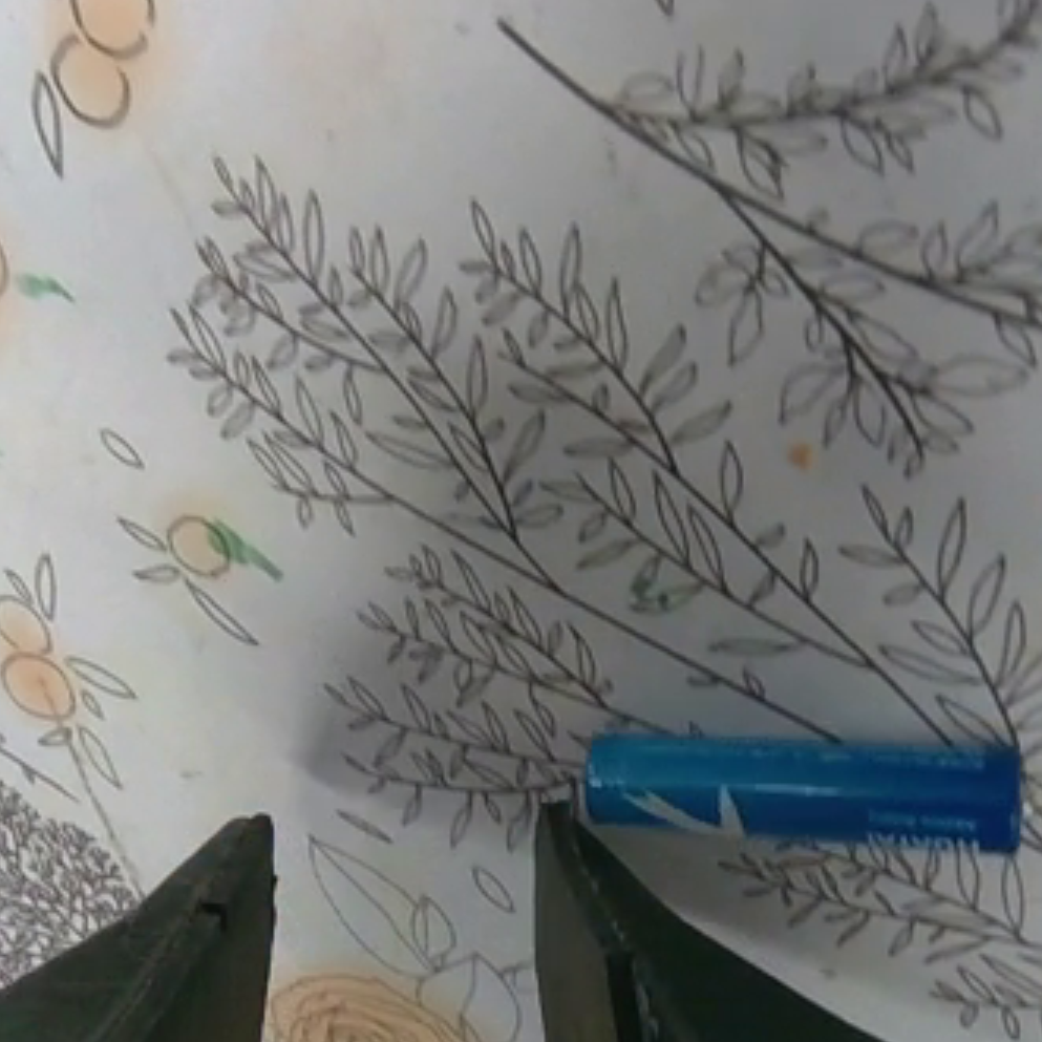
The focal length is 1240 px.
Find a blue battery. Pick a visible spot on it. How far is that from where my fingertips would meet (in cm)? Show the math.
Where the fingertips would meet: at (405, 843), depth ≈ 14.9 cm
Blue battery: at (763, 788), depth ≈ 12.6 cm
Forward = object depth − fingertip depth = 12.6 − 14.9 = -2.3 cm
Right of the fingertips ≈ 3.7 cm
Down from the fingertips ≈ -0.8 cm
Straight-line distance = √(forward² + right² + down²) = √((-2.3)² + 3.7² + (-0.8)²) = 4.4 cm
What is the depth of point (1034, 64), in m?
0.091
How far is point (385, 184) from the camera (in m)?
0.117
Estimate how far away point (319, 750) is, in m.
0.160
